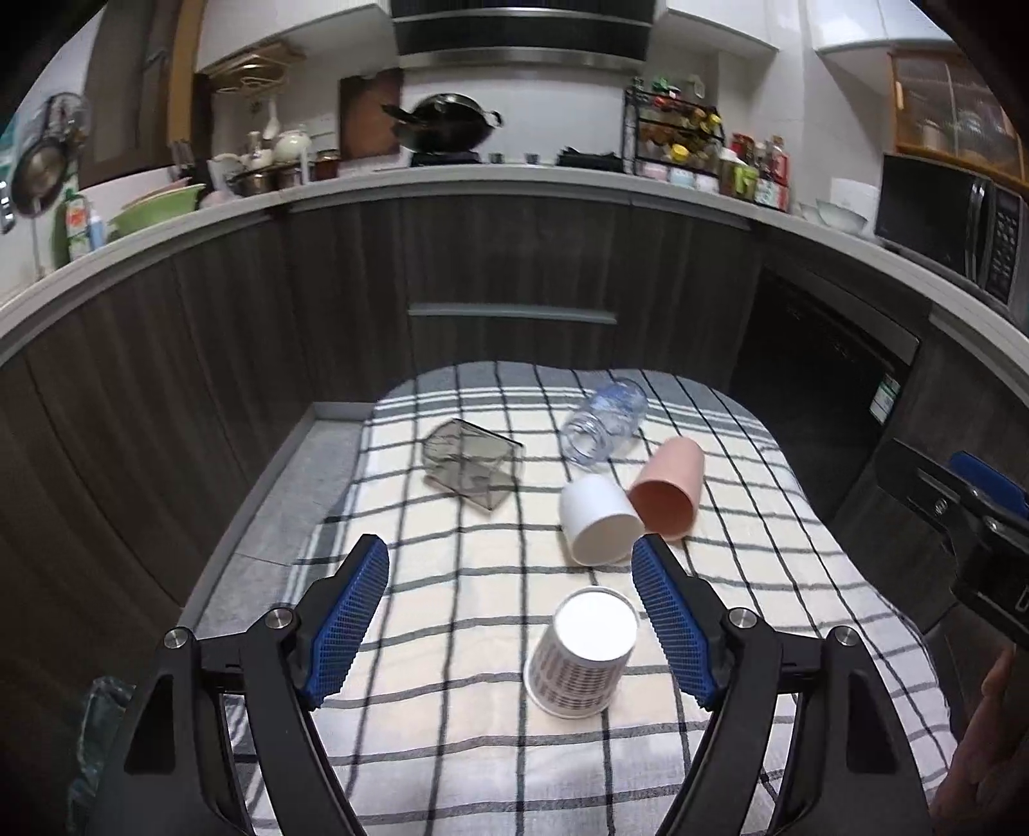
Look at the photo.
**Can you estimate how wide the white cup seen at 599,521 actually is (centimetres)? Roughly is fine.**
7 cm

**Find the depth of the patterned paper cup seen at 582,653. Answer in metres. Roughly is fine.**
0.19 m

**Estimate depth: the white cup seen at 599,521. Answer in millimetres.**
317 mm

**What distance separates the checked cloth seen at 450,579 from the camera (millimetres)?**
337 mm

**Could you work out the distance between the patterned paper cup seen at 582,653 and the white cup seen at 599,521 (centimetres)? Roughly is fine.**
14 cm

